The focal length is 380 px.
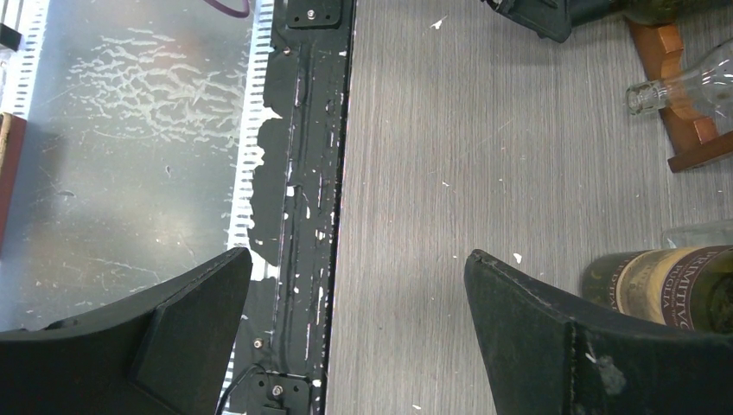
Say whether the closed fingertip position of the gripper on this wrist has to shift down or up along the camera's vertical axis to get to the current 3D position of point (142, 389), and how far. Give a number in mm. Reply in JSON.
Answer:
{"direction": "down", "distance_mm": 19}

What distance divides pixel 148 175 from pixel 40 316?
23.0 cm

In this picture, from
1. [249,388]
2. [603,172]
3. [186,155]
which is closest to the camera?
[603,172]

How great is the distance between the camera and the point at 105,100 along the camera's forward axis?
1.660ft

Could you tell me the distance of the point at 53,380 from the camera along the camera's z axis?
5.6 cm

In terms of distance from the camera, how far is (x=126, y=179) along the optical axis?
1.578 ft

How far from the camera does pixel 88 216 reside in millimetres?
484

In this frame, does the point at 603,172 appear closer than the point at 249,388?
Yes

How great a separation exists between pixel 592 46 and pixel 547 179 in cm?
15.4

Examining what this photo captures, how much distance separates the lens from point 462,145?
0.410m

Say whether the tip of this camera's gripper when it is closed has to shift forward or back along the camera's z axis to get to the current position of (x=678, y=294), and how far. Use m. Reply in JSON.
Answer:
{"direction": "forward", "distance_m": 0.064}

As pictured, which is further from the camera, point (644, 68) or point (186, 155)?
point (186, 155)

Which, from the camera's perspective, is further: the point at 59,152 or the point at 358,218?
the point at 59,152

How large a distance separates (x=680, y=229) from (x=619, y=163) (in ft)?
0.272

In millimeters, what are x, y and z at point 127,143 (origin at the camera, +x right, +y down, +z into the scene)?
(-309, -91, 489)

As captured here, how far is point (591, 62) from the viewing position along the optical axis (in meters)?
0.395

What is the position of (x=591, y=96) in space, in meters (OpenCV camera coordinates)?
(0.242, -0.122, 0.391)

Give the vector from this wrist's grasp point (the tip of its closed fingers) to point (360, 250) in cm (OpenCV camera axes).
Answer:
(0.2, 2.4, 26.5)

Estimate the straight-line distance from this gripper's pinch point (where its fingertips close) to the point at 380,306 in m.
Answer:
0.267

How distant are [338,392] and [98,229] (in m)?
0.368

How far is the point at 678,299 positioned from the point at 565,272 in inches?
6.34

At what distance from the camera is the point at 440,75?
1.397ft

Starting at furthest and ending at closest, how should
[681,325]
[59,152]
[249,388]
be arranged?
[59,152] > [249,388] > [681,325]

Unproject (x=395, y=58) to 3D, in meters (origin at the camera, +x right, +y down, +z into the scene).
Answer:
(0.039, -0.181, 0.439)

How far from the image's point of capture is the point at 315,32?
1.513ft

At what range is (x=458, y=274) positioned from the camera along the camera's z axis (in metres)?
0.392

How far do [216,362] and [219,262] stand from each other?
3.2 centimetres
